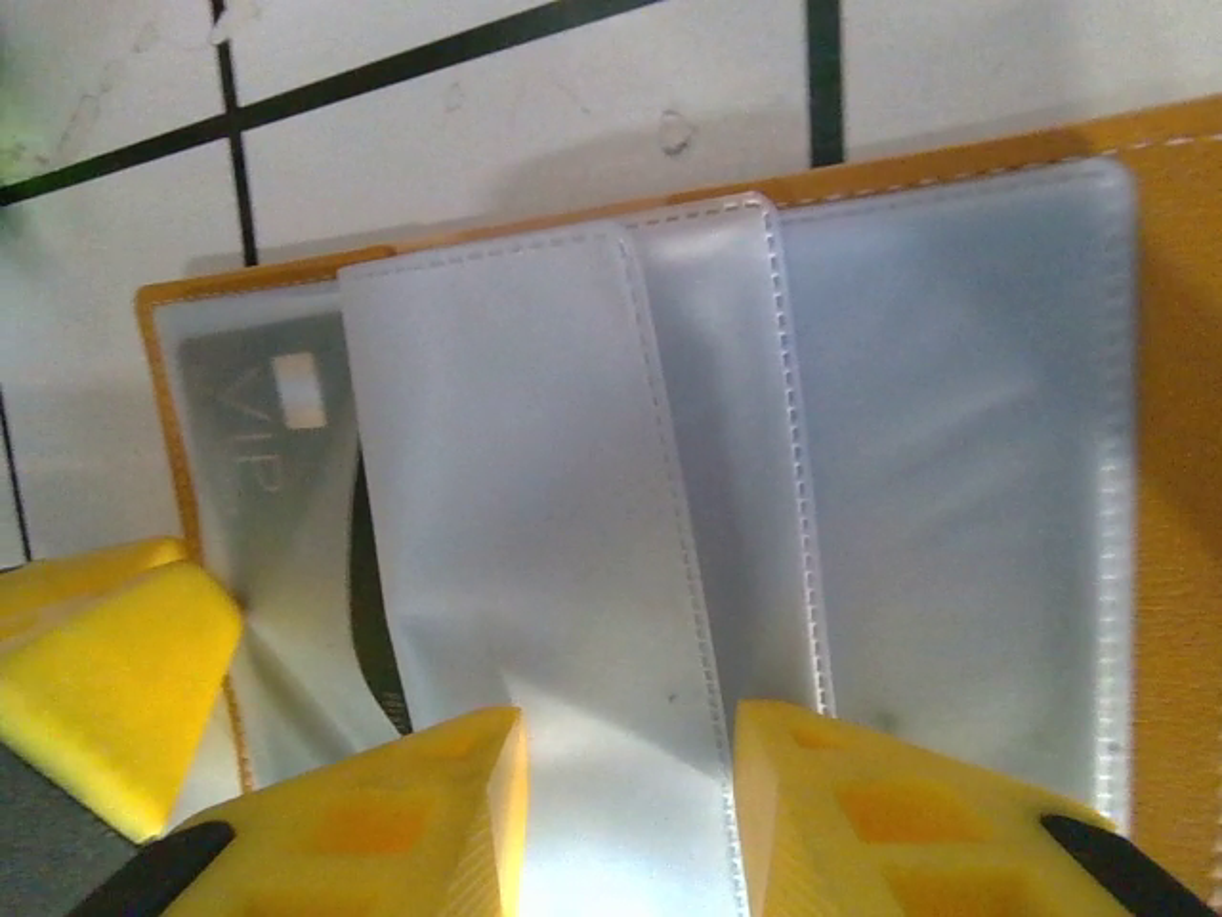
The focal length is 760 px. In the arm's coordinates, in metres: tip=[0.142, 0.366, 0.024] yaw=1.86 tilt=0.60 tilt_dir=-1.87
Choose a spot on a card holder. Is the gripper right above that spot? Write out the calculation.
Card holder: pixel (541, 574)
Spot straight below the gripper: (651, 722)
Gap right in the image ≈ -0.015 m
Gap up in the image ≈ 0.018 m
Image right, in the arm's axes = (cos(yaw), sin(yaw)) = (cos(1.86), sin(1.86)) = (-0.285, 0.958)
Image up, in the arm's axes = (-sin(yaw), cos(yaw)) = (-0.958, -0.285)
Move = gap right × image right + gap up × image up = -0.015 × (-0.285, 0.958) + 0.018 × (-0.958, -0.285) = (-0.013, -0.019) m
Goal = tip + move = (0.142, 0.366) + (-0.013, -0.019) = (0.129, 0.347) m
Length of the move = √((-0.013)² + (-0.019)²) = 0.023 m
Lined up (within 0.02 m)? 0.023 ≥ 0.02, so no
